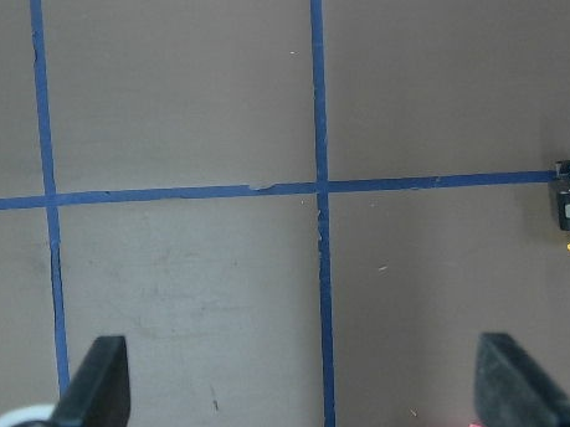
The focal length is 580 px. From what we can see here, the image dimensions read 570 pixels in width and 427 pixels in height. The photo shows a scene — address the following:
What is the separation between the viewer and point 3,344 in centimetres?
51.5

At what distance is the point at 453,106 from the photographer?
0.500 metres

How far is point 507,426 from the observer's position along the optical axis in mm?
128

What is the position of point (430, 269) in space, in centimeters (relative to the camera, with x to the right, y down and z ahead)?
(12.7, 4.9, 51.4)

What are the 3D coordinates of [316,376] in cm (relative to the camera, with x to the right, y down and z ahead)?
(2.8, 14.6, 52.3)

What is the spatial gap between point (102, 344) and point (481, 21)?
45.5 centimetres

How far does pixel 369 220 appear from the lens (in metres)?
0.509

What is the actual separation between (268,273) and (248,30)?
0.210 metres

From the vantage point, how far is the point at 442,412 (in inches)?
20.76

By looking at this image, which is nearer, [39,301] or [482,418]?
[482,418]

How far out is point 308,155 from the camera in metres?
0.502

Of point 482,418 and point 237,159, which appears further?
point 237,159

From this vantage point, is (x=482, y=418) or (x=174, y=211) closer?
(x=482, y=418)

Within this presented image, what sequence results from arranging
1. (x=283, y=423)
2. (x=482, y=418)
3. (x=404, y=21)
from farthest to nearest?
(x=283, y=423) → (x=404, y=21) → (x=482, y=418)

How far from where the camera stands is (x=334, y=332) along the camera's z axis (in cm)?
51.9

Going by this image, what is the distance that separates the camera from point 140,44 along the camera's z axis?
1.608ft

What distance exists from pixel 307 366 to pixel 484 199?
21.4 centimetres

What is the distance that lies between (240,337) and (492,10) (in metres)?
0.354

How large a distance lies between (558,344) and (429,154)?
0.204 m

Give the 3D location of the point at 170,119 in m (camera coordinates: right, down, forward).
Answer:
(-0.099, -0.081, 0.497)

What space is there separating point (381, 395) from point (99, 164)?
323 mm

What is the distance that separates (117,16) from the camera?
487 millimetres

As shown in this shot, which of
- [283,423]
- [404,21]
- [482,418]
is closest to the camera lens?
[482,418]
